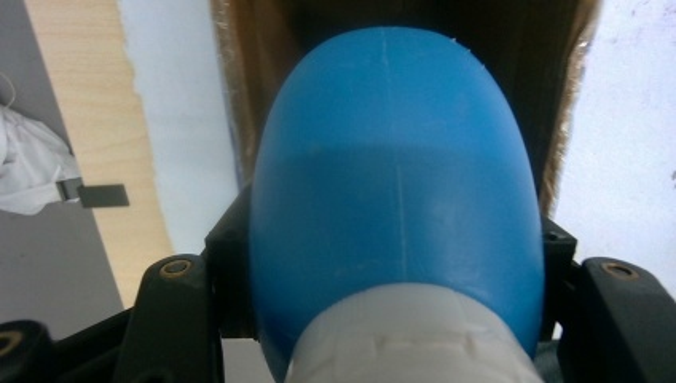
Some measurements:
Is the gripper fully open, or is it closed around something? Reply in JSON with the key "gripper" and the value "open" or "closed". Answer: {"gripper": "closed"}
What's the depth to point (x=622, y=169)? Answer: 26.6 cm
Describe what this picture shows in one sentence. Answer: A black gripper holds a blue plastic bottle with a white top above an open box with dark insides, with a light wooden surface off to the left.
In this picture, how far from the camera is the blue bottle @ (x=394, y=198)? Answer: 6.4 cm
What is the distance between the camera and point (x=498, y=241)? Answer: 6.5 cm
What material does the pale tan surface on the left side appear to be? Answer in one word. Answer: Wood
